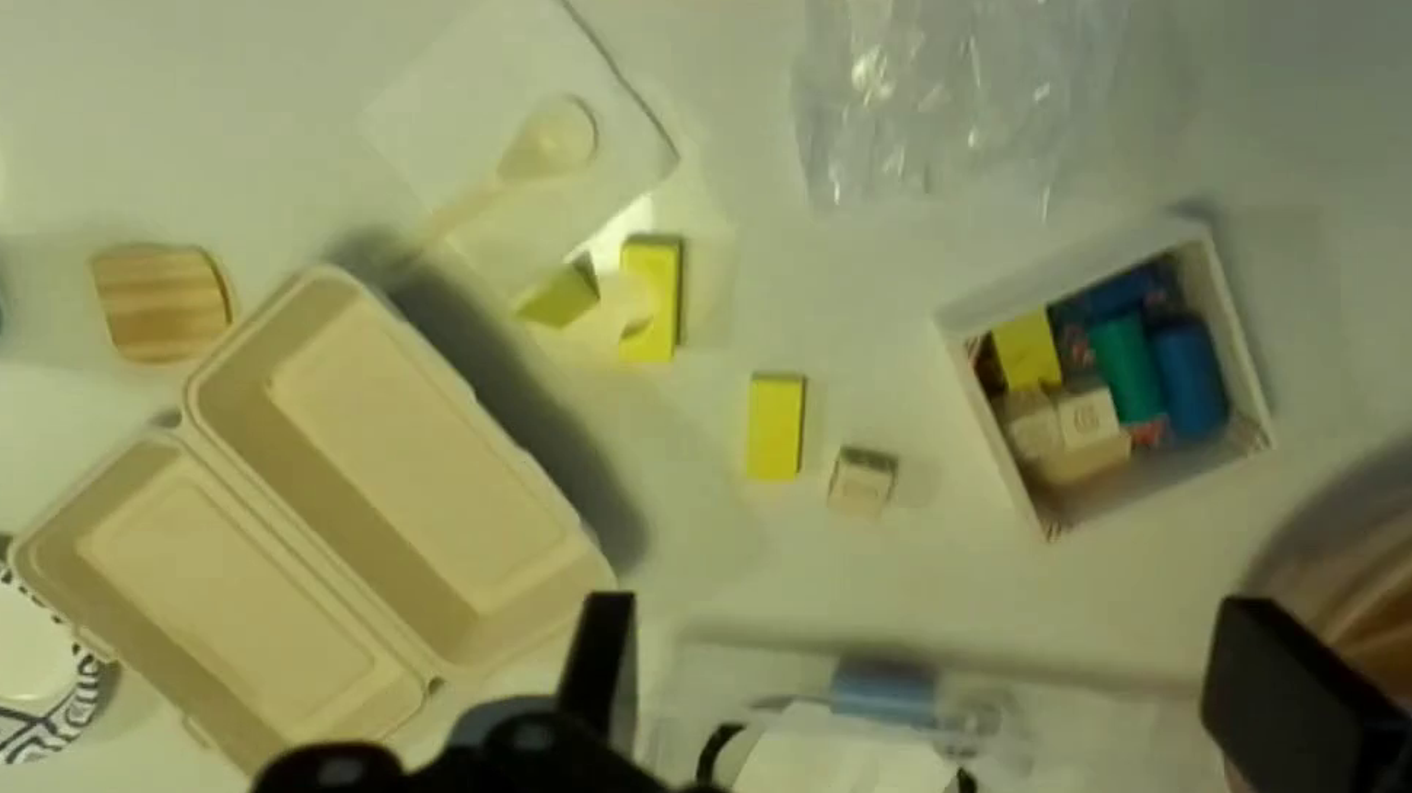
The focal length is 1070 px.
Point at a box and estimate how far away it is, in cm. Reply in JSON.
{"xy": [1057, 507], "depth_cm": 60.6}
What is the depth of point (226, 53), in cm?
55.1
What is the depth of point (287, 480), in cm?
61.4
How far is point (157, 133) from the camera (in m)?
0.567
